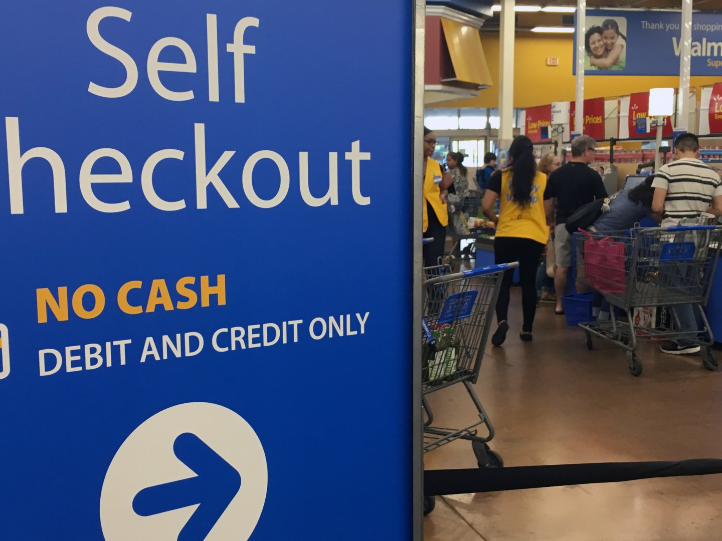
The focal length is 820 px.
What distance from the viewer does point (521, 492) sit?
3.39 metres

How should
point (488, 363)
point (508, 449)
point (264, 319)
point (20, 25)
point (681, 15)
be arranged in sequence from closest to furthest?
point (20, 25)
point (264, 319)
point (508, 449)
point (488, 363)
point (681, 15)

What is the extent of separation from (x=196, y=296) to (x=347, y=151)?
1.25 feet

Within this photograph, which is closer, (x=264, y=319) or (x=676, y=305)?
(x=264, y=319)

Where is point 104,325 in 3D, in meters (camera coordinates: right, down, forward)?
(-0.42, 0.09, 1.35)

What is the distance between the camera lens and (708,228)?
5335 mm

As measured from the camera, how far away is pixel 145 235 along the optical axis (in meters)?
1.36

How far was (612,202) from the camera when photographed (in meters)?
6.57

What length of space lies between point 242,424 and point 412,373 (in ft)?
1.17

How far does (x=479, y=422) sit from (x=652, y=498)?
2.45 ft

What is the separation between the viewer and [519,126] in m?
24.8

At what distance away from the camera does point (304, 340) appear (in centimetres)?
153

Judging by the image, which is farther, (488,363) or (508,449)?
(488,363)

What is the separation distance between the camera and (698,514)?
314cm

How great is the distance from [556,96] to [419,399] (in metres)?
24.7

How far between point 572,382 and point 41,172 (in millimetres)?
4319

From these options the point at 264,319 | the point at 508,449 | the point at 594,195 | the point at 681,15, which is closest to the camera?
the point at 264,319

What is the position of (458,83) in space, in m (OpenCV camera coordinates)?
(0.56, -1.07, 4.71)

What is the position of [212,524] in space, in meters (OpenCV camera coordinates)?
(-0.27, 0.46, 1.49)

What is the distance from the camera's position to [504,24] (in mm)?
14286

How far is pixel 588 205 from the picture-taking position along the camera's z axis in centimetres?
663

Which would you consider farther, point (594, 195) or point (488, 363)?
point (594, 195)

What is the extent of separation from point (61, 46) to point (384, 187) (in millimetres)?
618
